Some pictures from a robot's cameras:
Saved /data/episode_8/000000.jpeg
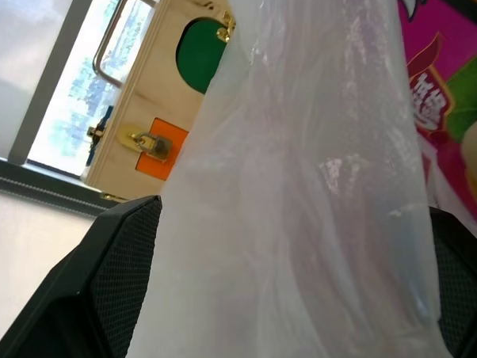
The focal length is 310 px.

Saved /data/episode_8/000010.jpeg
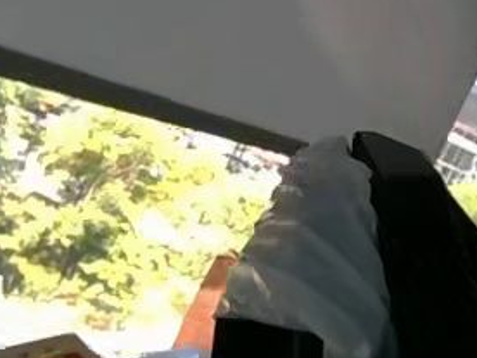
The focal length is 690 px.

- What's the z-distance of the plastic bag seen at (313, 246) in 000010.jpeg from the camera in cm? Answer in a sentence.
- Relative to the camera, the plastic bag seen at (313, 246) in 000010.jpeg sits at a depth of 7.5cm.
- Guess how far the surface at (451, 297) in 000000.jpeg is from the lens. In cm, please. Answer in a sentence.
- Measured from the camera, the surface at (451, 297) in 000000.jpeg is 7.1cm away.
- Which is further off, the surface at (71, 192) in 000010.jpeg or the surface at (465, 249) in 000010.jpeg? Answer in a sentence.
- Between the surface at (71, 192) in 000010.jpeg and the surface at (465, 249) in 000010.jpeg, the object deeper in the scene is the surface at (71, 192) in 000010.jpeg.
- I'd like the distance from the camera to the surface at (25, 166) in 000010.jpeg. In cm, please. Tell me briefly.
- The surface at (25, 166) in 000010.jpeg is at a depth of 90.7cm.
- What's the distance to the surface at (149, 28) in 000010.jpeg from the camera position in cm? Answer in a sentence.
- The camera sees the surface at (149, 28) in 000010.jpeg at a depth of 79.6cm.
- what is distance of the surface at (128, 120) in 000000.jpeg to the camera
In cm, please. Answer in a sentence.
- Looking through the camera, the surface at (128, 120) in 000000.jpeg is about 26.7cm away.
